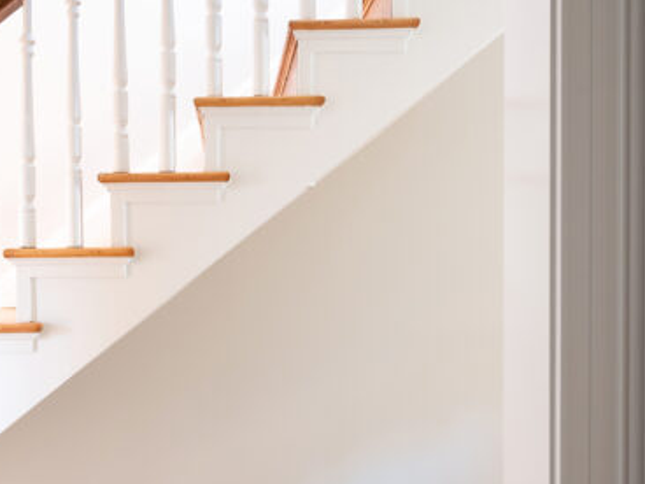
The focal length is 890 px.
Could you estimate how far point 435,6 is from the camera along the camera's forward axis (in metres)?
2.37

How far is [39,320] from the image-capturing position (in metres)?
2.32

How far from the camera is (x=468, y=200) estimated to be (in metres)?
3.28

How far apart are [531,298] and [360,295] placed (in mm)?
2223

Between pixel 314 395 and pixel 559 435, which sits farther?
pixel 314 395

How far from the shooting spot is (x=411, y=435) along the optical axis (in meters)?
3.23

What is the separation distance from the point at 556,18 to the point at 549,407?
404 millimetres

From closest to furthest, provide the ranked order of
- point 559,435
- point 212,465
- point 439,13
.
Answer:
point 559,435, point 439,13, point 212,465

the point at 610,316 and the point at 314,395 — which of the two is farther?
the point at 314,395

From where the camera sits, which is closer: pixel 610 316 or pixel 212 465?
pixel 610 316

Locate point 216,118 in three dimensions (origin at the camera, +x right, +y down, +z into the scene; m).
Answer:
(-0.28, -0.32, 2.35)

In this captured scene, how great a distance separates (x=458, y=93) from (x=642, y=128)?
236cm

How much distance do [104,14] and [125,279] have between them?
1.37m

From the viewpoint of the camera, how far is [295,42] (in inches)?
94.0

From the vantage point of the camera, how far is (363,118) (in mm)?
2372

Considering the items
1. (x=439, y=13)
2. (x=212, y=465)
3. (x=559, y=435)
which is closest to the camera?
(x=559, y=435)

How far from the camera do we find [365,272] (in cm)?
322

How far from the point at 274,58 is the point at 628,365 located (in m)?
2.63

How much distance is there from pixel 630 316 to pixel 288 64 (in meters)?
1.75

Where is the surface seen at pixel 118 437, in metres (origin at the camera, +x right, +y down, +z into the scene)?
(-0.73, 0.70, 3.08)

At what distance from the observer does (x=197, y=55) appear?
133 inches

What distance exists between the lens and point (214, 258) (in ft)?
7.70

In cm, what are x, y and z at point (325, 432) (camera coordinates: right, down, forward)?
(0, 69, 318)
